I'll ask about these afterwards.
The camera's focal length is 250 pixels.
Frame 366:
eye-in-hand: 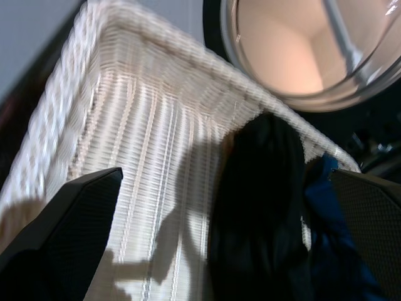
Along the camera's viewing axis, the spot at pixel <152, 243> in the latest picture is 20 cm out.
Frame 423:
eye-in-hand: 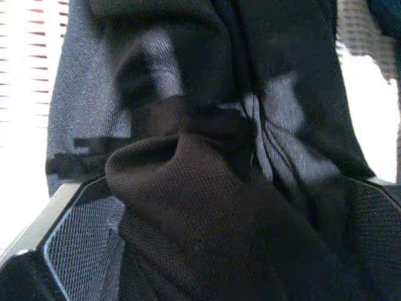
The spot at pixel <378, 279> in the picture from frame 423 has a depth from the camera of 8 cm.
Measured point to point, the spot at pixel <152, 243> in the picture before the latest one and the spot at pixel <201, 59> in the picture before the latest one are 16 cm apart.
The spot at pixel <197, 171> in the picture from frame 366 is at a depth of 24 cm.
